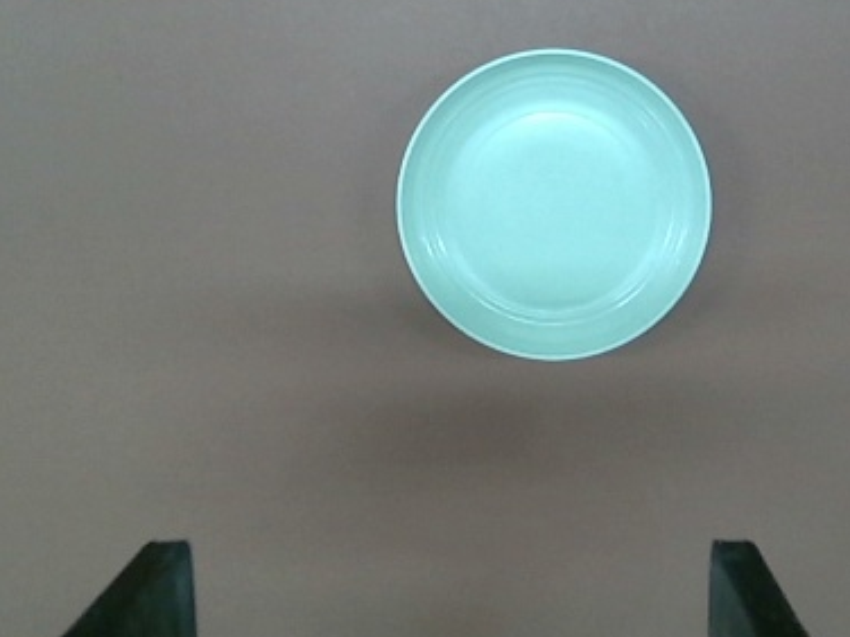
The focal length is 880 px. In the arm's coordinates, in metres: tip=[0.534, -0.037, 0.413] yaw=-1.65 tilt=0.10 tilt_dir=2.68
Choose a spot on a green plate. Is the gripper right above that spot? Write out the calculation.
Green plate: pixel (554, 197)
Going straight down, the gripper lands at: (516, 211)
Offset right in the picture ≈ 0.025 m
Offset up in the picture ≈ 0.008 m
Picture right, in the arm's axes = (cos(yaw), sin(yaw)) = (cos(-1.65), sin(-1.65)) = (-0.079, -0.997)
Picture up, in the arm's axes = (-sin(yaw), cos(yaw)) = (0.997, -0.079)
Move = offset right × picture right + offset up × picture up = 0.025 × (-0.079, -0.997) + 0.008 × (0.997, -0.079) = (0.006, -0.026) m
Target = tip + move = (0.534, -0.037) + (0.006, -0.026) = (0.540, -0.063) m
Distance to move = √(0.006² + (-0.026)²) = 0.027 m
Lined up (within 0.02 m)? 0.027 ≥ 0.02, so no
